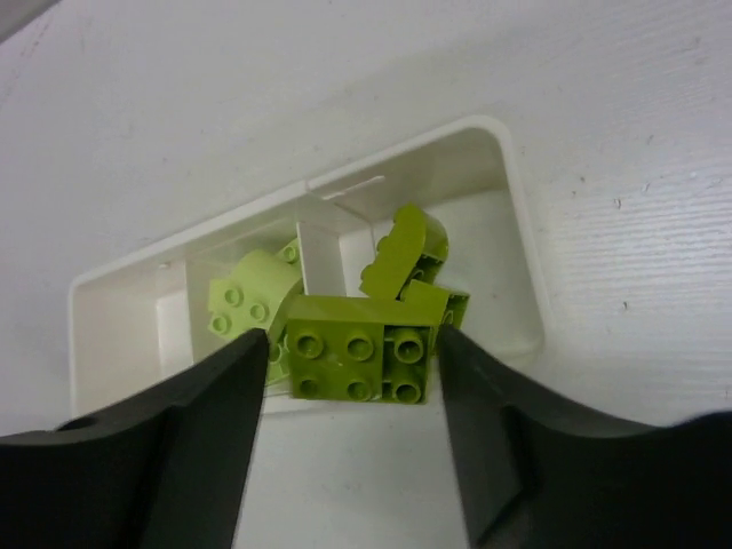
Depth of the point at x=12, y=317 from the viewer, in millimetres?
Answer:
454 mm
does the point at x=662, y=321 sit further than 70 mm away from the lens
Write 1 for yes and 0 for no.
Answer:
1
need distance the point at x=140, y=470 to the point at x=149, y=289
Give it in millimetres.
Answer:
280 mm
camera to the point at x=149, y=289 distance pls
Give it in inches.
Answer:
12.5 in
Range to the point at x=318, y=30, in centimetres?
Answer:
28.7 cm
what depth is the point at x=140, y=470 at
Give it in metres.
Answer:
0.065 m
